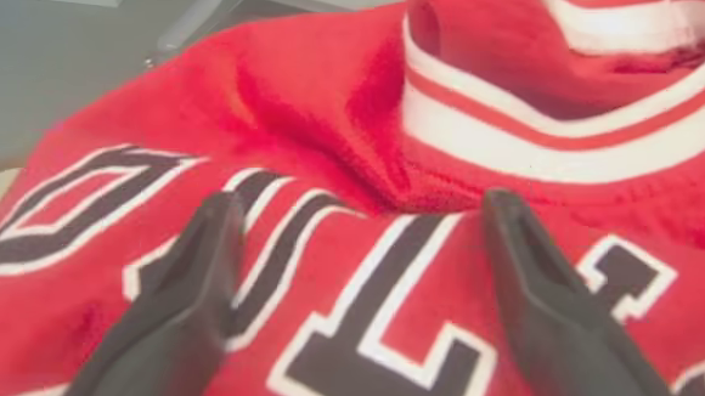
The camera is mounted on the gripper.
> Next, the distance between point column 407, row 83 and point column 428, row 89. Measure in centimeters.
About 0.5 cm
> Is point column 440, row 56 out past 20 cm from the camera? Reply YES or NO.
NO
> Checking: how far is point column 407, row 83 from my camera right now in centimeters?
About 11.5 cm
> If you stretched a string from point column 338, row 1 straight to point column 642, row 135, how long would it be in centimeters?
About 71.0 cm
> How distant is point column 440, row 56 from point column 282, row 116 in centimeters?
About 3.4 cm
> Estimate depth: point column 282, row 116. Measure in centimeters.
About 12.1 cm
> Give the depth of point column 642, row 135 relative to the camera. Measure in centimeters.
About 11.1 cm
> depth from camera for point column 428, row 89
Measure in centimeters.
About 11.1 cm
